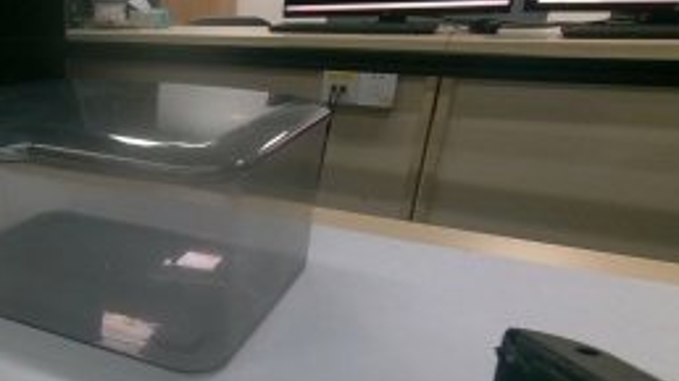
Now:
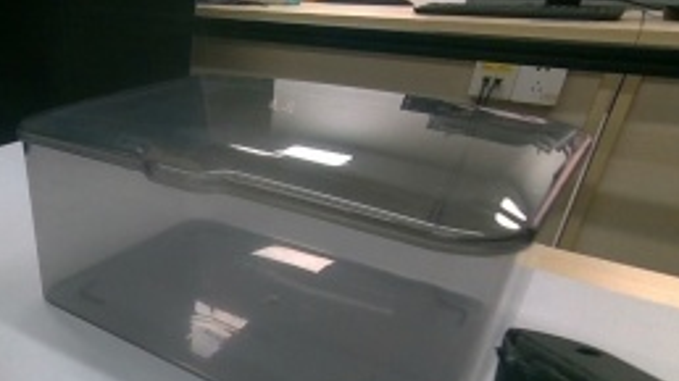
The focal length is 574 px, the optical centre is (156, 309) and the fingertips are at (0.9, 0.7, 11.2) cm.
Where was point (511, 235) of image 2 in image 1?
[237, 167]
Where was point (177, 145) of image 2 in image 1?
out of view
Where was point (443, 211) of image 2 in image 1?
[190, 156]
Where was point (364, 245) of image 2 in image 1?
[158, 205]
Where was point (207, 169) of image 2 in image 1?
[10, 144]
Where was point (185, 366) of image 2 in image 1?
[29, 323]
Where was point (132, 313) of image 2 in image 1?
out of view
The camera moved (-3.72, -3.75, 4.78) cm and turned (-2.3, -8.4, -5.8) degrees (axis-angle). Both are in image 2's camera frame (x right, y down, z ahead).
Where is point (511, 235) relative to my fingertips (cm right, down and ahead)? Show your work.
Match in image 1: (237, 167)
Lens distortion: small
Without the rotation = (237, 167) rotated by (2.3, 8.4, 5.8) degrees = (343, 151)
Shift in x = 343 − 511 = -168 px
Pixels from centre = 343 − 156 = 187 px
Depth = (focal length × move right − pixels from centre × move ahead) ÷ shift = (574 × (-3.72) − 187 × 4.78) ÷ (-168) = (-2135.28 − 893.86) ÷ (-168) = -3029.14 ÷ (-168) = 18.0 cm
Right of the camera = (x − centre x) × depth ÷ focal length = (511 − 156) × 18.0 ÷ 574 = 11.1 cm
Down from the camera = (y − centre y) × depth ÷ focal length = (235 − 309) × 18.0 ÷ 574 = -2.3 cm
Offset = (right, down, depth) − fingertips = (11.1, -2.3, 18.0) − (0.9, 0.7, 11.2) = (10.2, -3.0, 6.8) cm
Between the fingers? no
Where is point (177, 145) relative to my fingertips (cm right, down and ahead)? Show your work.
Match in image 1: out of view, so can't triangulate
Estimated depth ≈ 23.7 cm
Right of the camera = (x − centre x) × depth ÷ focal length = (177 − 156) × 23.7 ÷ 574 = 0.9 cm
Down from the camera = (y − centre y) × depth ÷ focal length = (145 − 309) × 23.7 ÷ 574 = -6.8 cm
Offset = (right, down, depth) − fingertips = (0.9, -6.8, 23.7) − (0.9, 0.7, 11.2) = (0.0, -7.5, 12.5) cm
Between the fingers? no
